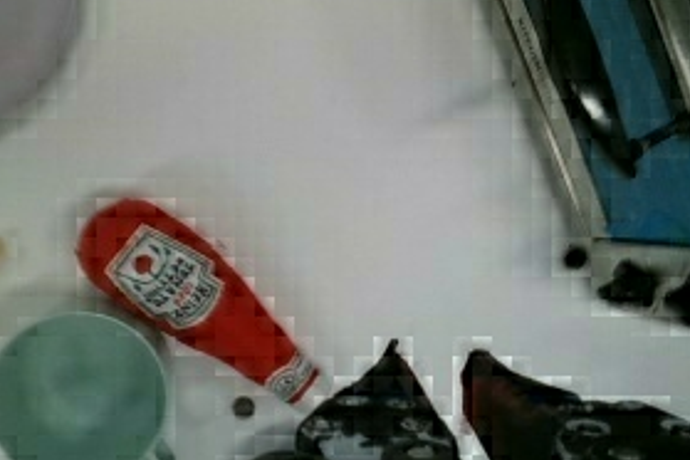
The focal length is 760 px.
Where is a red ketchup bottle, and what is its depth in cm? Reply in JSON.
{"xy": [186, 295], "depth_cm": 44.3}
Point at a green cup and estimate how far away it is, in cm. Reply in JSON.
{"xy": [75, 394], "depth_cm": 46.2}
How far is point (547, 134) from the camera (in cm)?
46.6
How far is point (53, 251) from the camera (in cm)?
46.1
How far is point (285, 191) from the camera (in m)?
0.467
